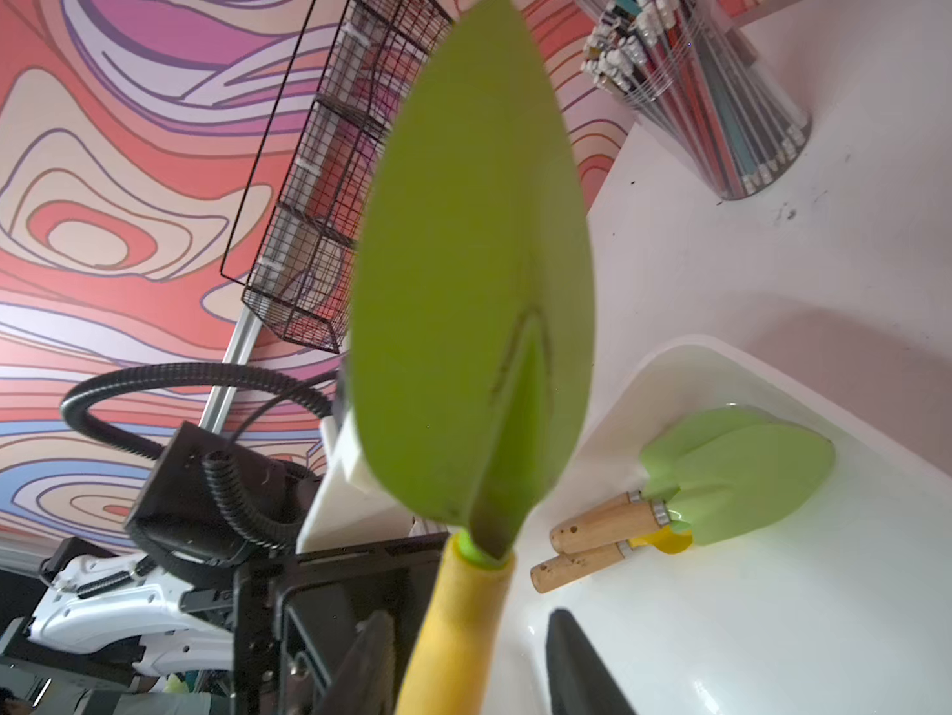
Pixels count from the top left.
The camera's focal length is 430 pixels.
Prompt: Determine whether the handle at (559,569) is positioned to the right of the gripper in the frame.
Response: yes

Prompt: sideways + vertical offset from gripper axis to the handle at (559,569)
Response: right: 7.6 centimetres, down: 20.4 centimetres

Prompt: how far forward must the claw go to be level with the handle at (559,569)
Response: around 20.2 centimetres

